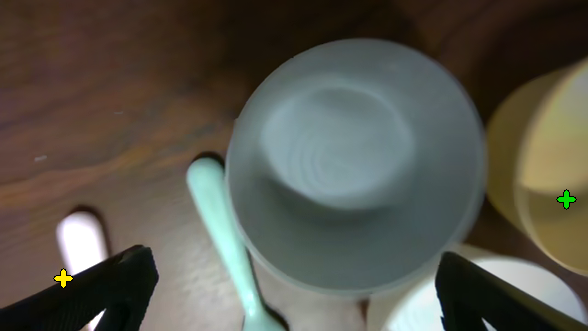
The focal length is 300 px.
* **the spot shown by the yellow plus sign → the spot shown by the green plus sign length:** 32.5 cm
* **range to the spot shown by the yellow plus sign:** 18.0 cm
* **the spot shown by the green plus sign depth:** 19.5 cm
